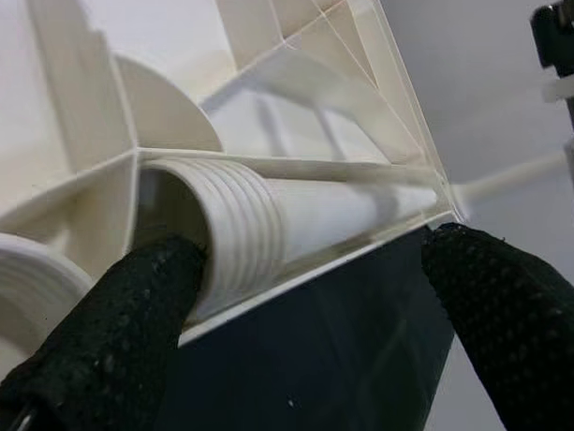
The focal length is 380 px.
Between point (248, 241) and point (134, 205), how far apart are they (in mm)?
30

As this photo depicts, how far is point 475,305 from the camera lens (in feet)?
0.257

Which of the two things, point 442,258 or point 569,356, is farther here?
point 442,258

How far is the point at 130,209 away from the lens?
9.5cm

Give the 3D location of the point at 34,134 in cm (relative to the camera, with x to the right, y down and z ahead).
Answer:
(-7.3, -2.3, 10.9)

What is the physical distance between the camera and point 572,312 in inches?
2.37

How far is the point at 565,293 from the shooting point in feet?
0.212

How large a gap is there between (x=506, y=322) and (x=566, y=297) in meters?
0.011

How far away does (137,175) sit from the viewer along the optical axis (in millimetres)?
95

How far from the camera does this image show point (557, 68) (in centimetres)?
19.4

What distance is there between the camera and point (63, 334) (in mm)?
59

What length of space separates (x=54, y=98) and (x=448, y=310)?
0.125 metres

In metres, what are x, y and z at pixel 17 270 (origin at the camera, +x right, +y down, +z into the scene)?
(-0.055, 0.011, 0.077)

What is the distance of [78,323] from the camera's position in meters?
0.060

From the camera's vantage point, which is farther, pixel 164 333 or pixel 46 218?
pixel 46 218

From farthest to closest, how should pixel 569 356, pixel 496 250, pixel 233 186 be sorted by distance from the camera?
pixel 233 186, pixel 496 250, pixel 569 356

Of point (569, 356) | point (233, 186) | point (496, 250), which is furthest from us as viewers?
point (233, 186)

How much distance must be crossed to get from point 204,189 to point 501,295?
0.224ft

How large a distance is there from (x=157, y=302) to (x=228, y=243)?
26 millimetres

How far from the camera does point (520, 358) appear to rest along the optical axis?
0.215 feet

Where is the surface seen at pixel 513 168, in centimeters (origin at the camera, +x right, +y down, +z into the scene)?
(33.6, -7.0, 55.8)
